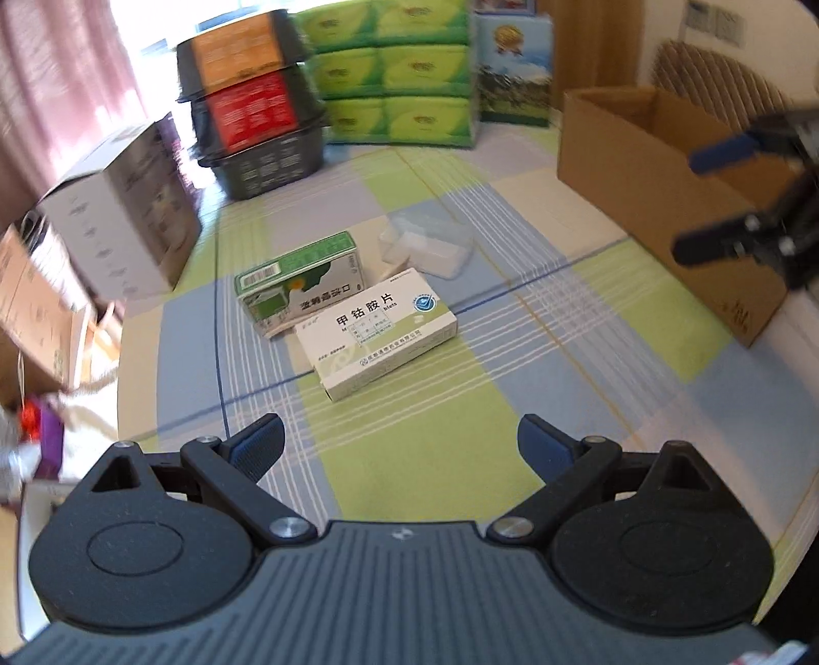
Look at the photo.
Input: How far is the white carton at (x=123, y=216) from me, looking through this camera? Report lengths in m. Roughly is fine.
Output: 0.31 meters
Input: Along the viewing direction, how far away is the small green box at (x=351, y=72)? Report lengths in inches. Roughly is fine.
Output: 19 inches
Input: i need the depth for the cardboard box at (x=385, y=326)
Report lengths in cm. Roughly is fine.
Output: 31 centimeters
